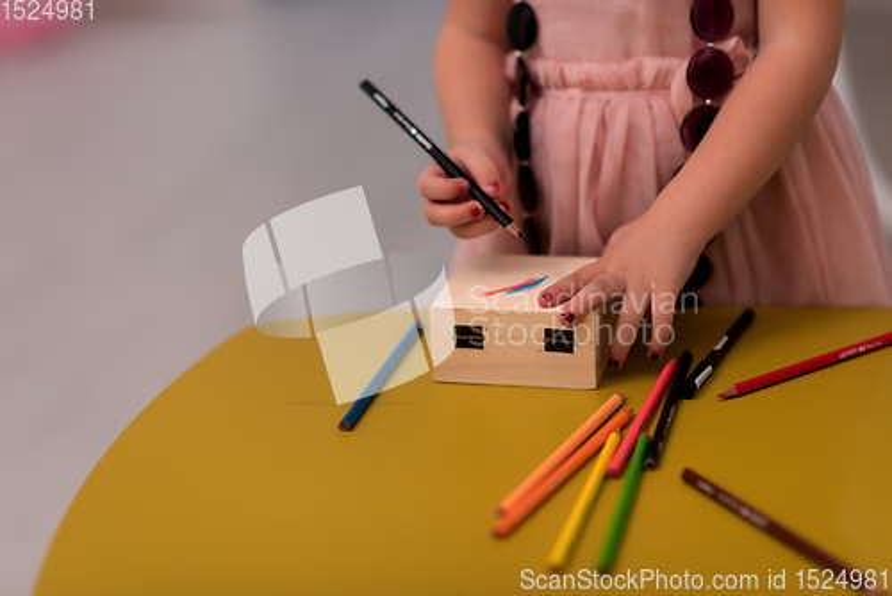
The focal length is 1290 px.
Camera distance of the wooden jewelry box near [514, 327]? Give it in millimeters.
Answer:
1012 mm
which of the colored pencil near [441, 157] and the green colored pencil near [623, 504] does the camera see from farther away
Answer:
The colored pencil
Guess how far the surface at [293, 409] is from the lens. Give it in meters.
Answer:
1.017 m
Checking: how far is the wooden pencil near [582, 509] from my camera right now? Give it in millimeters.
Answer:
856 mm
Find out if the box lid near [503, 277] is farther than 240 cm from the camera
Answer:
Nope
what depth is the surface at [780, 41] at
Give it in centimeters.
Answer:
111.2 cm
